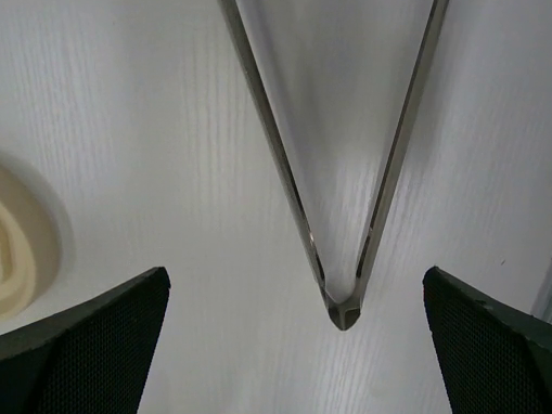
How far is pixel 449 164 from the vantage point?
213 mm

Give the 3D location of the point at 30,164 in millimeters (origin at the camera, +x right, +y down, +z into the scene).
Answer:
(-139, -24, 251)

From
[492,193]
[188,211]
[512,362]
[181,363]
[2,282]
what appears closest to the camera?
[512,362]

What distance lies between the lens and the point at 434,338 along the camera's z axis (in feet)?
0.445

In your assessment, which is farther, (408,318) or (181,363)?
(181,363)

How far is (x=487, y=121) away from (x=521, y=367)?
15.1cm

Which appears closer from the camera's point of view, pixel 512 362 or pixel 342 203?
pixel 512 362

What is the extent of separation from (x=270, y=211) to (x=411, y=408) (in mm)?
176

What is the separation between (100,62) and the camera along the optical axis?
22.0 centimetres

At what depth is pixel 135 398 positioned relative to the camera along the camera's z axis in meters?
0.122

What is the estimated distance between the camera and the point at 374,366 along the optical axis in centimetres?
27.6

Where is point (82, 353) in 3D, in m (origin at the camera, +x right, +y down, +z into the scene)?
(-0.042, 0.032, 0.094)

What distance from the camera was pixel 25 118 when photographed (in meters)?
0.239

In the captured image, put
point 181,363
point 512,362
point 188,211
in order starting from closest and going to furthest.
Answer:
point 512,362 → point 188,211 → point 181,363

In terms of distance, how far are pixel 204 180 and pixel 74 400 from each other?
0.157 metres

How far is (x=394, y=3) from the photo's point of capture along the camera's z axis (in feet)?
0.614

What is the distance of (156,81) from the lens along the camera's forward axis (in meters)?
0.219

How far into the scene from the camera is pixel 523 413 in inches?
3.13

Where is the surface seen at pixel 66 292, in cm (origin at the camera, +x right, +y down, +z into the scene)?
(-13.8, 5.6, 28.7)

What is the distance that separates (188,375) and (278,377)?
65mm

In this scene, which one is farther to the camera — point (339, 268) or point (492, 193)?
point (339, 268)

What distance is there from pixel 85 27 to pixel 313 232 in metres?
0.156

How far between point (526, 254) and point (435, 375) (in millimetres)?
103
